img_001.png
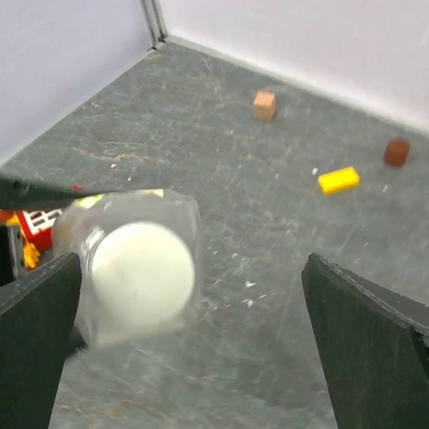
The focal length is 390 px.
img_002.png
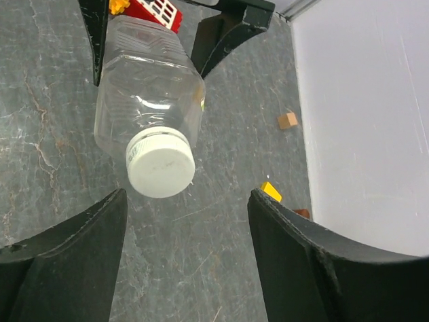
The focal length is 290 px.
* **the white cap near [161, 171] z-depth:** 6.7 inches
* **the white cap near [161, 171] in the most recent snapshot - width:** 1.5 inches
